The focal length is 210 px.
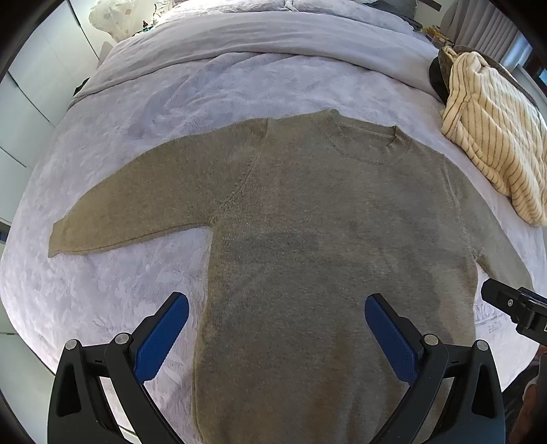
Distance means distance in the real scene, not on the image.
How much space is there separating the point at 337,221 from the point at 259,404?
24.7cm

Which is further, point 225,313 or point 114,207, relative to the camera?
point 114,207

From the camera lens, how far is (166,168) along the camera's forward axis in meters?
0.28

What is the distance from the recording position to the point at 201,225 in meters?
0.27

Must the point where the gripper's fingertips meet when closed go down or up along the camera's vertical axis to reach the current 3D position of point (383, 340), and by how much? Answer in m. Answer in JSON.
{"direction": "down", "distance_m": 0.019}

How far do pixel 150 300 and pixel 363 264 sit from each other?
0.28m

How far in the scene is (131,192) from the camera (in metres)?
0.27

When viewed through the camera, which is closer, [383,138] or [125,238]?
[125,238]

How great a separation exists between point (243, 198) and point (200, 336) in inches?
7.19

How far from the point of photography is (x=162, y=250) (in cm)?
25.5

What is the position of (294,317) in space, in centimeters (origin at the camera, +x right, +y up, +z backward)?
(2.3, -9.7, -22.6)

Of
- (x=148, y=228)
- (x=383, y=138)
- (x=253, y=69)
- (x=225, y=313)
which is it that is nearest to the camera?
(x=225, y=313)

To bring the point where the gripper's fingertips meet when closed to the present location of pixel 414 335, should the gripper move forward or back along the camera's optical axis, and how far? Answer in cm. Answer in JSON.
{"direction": "back", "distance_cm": 6.4}

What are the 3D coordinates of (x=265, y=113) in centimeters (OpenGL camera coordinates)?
(-1.7, 20.2, -31.8)

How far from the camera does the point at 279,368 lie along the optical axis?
0.20 metres

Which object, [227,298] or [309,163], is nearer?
[227,298]

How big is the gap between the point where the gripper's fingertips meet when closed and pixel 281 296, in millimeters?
111

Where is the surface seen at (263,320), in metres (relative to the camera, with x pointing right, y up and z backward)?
(-0.013, -0.101, -0.224)

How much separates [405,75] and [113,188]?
0.70 metres

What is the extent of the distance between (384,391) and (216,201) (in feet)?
1.09

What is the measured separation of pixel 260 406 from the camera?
7.21 inches

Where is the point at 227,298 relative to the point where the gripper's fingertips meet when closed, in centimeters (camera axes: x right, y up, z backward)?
(-5.4, -4.2, -10.0)

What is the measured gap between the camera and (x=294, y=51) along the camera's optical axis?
0.37 m

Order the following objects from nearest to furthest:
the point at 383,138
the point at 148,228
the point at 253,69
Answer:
the point at 148,228
the point at 383,138
the point at 253,69

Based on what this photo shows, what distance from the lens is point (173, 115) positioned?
326 mm

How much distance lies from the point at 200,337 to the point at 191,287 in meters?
0.07

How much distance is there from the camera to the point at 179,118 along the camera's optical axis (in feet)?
1.05
